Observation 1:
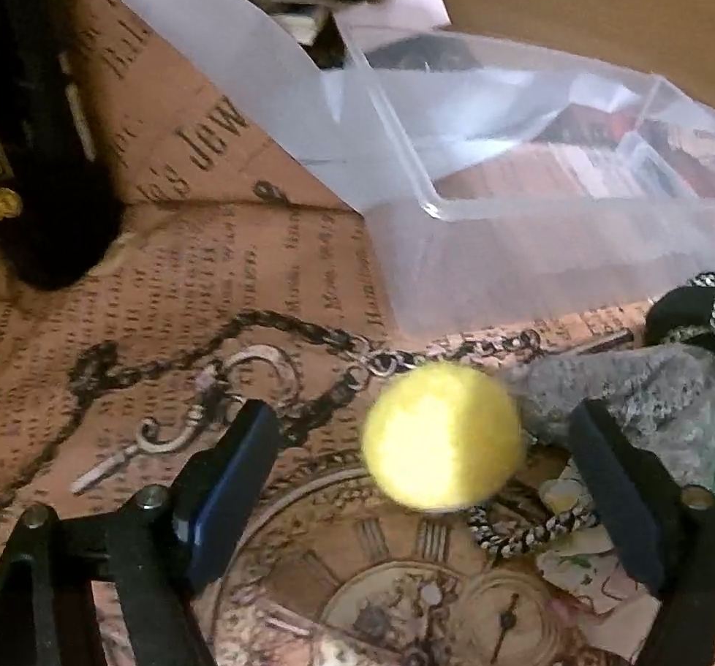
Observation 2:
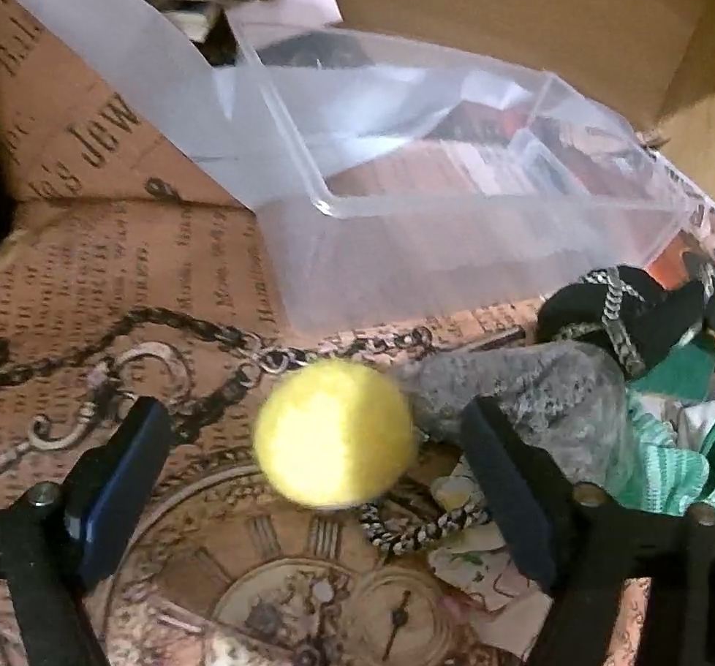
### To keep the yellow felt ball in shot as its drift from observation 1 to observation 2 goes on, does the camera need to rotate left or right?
left

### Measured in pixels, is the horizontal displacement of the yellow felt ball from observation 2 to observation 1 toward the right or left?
right

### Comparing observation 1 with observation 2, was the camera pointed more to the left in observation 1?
yes

